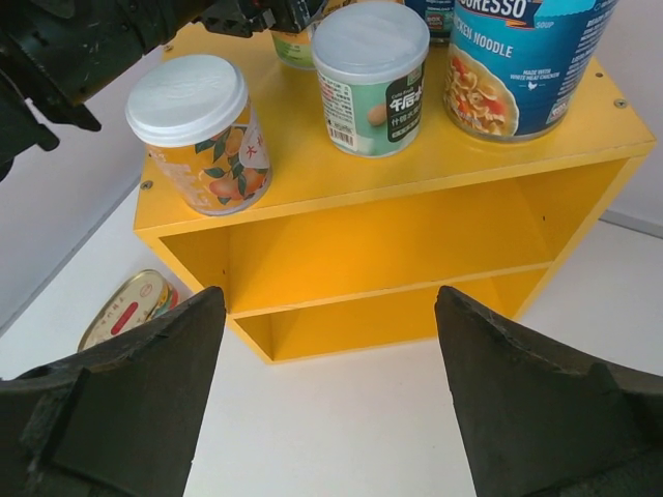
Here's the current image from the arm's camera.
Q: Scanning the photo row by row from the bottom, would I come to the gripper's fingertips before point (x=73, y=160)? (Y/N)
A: Y.
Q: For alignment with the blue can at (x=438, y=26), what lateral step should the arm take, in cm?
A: 8 cm right.
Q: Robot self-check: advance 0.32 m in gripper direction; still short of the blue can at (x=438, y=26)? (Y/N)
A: N.
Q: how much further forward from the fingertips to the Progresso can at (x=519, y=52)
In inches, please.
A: 5 in.
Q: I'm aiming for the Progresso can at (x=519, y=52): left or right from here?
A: Right.
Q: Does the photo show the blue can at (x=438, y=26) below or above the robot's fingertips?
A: Above.
